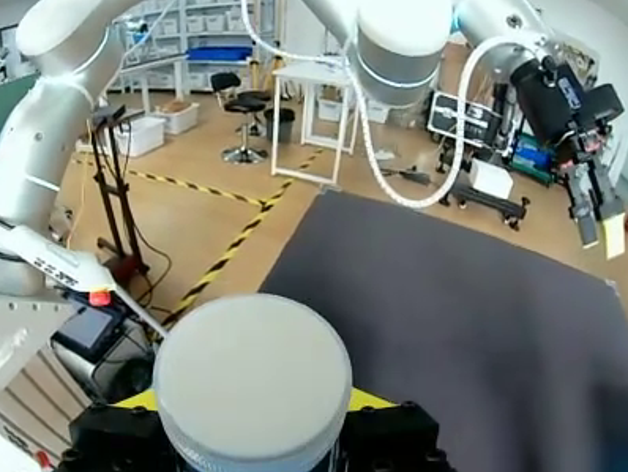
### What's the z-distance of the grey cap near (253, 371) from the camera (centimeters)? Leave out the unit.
6.8

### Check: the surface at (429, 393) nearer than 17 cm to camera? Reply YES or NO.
NO.

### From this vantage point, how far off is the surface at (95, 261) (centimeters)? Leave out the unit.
35.7

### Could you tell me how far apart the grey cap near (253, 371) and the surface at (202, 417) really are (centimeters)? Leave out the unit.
1.5

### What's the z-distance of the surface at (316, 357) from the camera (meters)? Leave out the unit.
0.073

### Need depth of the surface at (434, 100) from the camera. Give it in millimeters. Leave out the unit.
3226

